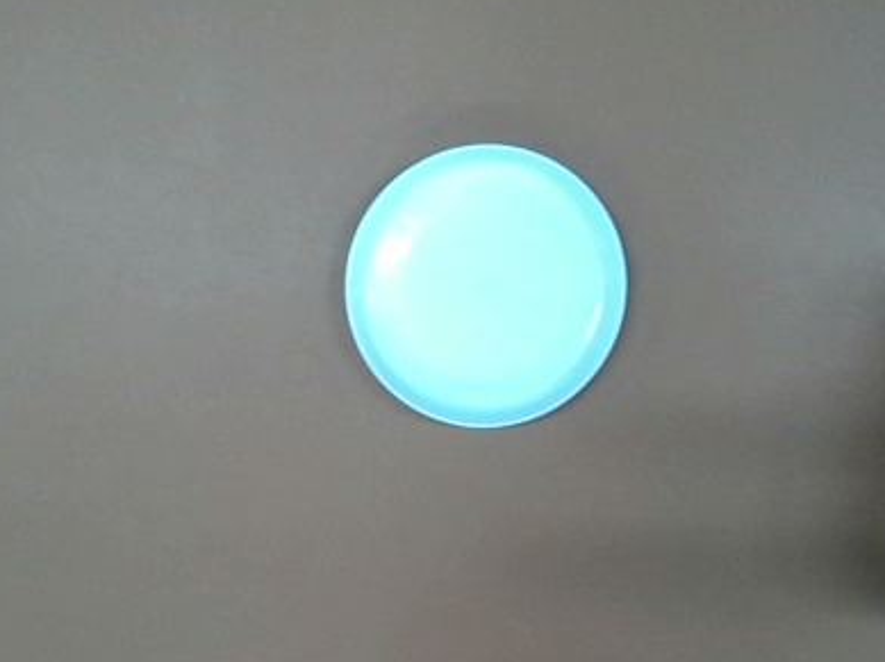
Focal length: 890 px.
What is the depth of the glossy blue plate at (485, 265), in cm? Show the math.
True span ≈ 18.6 cm
Opposite edges: (386, 386), (585, 186)
Span in pixels = √((585 − 386)² + (386 − 186)²) = 282 px
Depth = focal length × true span ÷ span in pixels = 890 × 18.6 ÷ 282 = 58.7 cm
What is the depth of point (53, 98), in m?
0.602
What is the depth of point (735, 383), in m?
0.603
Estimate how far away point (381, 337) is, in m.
0.604
